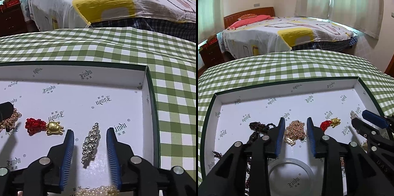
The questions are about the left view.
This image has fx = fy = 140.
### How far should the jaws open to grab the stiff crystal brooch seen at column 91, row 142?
Around 0.6 inches across.

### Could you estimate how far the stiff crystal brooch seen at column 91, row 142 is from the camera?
About 5.2 inches from the camera.

